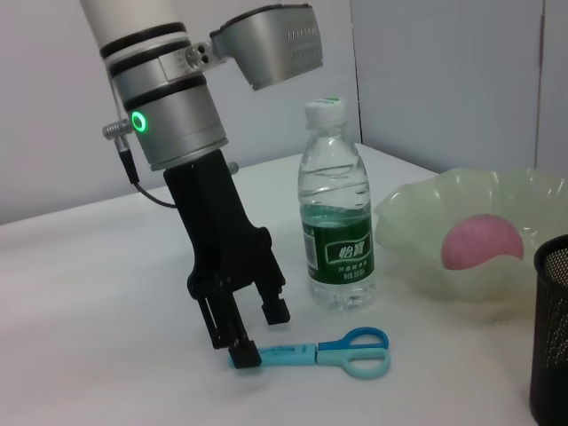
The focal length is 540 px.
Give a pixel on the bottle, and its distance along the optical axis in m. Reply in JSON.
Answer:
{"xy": [337, 231], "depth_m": 0.436}

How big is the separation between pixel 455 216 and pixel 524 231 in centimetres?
6.8

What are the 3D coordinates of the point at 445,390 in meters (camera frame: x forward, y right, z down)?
(0.368, 0.105, 0.120)

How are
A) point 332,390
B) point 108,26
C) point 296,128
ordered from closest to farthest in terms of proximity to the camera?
point 108,26
point 332,390
point 296,128

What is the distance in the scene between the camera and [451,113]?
72.9 centimetres

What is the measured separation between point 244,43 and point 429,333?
0.854 feet

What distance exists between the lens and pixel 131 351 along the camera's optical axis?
453 millimetres

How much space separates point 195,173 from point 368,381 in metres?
0.190

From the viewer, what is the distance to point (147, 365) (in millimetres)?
432

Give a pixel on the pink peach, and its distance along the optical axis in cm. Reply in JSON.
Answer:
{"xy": [479, 242], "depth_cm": 44.7}

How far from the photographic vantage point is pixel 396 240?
0.485 meters

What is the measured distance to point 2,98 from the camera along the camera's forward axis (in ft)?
2.454

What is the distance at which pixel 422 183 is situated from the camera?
1.858 ft

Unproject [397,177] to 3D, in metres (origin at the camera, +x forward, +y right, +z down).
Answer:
(0.768, 0.153, -0.053)

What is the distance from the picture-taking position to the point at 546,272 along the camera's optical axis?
306 millimetres

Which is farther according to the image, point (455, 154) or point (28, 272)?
point (455, 154)

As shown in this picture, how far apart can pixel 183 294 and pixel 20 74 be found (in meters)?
0.436

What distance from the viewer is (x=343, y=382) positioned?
0.386 m

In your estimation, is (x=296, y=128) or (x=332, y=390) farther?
(x=296, y=128)
